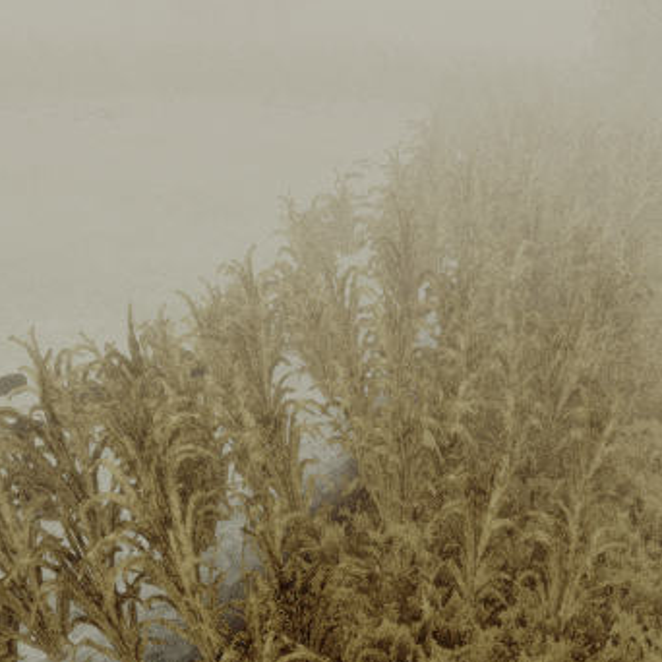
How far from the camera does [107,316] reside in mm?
11685

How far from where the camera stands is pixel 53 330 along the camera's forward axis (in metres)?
11.3

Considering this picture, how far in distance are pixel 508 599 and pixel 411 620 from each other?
0.88 m

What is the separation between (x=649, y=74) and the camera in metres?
23.0

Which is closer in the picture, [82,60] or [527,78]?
[527,78]

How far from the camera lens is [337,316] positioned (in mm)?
7737

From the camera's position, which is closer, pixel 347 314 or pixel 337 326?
pixel 337 326

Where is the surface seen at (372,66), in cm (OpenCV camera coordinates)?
(189, -1022, 2711)

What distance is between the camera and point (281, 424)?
5.29 meters

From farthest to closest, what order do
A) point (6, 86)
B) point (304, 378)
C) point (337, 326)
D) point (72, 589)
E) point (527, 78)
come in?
point (6, 86) → point (527, 78) → point (304, 378) → point (337, 326) → point (72, 589)

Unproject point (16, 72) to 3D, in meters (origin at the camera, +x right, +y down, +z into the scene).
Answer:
(-12.55, -10.06, 29.29)

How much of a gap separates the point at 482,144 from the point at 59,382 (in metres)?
10.9

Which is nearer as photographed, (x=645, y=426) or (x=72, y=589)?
(x=72, y=589)

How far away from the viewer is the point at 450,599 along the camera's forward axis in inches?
182

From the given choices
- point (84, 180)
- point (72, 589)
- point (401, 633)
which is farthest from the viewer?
point (84, 180)

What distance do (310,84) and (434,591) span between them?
2529cm

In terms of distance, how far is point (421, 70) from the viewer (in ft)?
87.1

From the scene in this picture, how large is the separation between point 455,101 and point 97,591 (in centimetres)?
1938

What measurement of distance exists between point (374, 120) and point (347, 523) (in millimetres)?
22026

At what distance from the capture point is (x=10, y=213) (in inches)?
670

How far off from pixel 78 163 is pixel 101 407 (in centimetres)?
1780

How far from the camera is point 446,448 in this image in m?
5.87

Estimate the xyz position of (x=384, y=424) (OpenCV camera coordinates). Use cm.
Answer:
(49, 86, 546)
